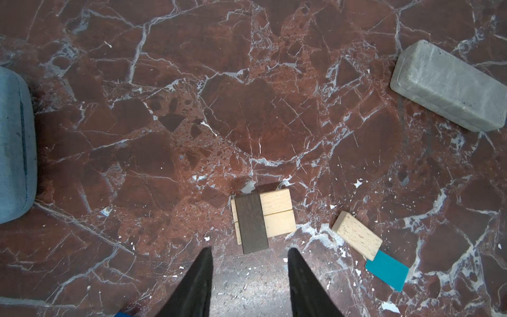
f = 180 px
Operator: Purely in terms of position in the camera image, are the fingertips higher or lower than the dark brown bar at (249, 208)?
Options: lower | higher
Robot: lower
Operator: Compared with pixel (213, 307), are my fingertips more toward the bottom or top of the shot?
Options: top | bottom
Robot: top
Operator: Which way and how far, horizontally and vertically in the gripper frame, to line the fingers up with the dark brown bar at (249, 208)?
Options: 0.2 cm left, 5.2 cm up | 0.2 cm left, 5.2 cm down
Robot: 0.2 cm left, 5.2 cm down
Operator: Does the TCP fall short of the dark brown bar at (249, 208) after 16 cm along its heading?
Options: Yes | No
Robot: No
